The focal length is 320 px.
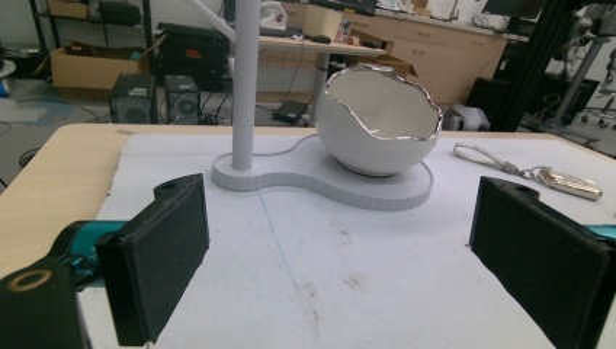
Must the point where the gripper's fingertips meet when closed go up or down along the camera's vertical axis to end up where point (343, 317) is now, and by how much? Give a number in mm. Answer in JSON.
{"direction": "down", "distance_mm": 84}

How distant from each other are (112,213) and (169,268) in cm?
22.4

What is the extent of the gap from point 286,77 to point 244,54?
5.976 feet

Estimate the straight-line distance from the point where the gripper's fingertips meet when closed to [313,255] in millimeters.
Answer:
144

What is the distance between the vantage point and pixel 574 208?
0.385 meters

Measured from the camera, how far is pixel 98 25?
8.141 ft

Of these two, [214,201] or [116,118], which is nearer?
[214,201]

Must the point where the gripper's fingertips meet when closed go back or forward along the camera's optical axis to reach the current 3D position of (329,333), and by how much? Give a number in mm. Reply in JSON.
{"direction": "forward", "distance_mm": 76}

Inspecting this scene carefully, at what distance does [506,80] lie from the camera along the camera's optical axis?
3.249 m

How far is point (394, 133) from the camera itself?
0.387m

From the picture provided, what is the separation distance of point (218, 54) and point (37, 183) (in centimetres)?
257.6

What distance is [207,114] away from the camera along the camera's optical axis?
2.192 metres

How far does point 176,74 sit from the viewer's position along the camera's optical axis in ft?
8.458

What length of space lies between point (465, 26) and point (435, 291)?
3.473 meters

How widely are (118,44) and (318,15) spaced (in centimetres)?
185.4

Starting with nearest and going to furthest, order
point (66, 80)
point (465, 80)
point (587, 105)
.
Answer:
point (66, 80) → point (465, 80) → point (587, 105)

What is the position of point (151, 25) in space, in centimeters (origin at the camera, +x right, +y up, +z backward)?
(-125.6, 119.3, -251.5)

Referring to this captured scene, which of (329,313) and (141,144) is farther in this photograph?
(141,144)

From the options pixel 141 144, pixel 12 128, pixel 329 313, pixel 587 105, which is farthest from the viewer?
pixel 587 105

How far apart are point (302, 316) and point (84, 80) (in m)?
2.431

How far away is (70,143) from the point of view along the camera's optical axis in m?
0.381

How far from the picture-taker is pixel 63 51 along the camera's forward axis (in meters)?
2.041

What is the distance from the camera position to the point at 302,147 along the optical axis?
0.386 metres

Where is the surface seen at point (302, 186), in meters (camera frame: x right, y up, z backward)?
(-0.005, -0.013, -0.329)

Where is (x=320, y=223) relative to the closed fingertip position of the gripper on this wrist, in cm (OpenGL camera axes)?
(0.1, -3.7, -17.0)

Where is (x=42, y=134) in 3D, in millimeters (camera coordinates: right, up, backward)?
(-1406, 210, -1657)

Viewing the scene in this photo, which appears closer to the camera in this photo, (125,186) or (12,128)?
(125,186)
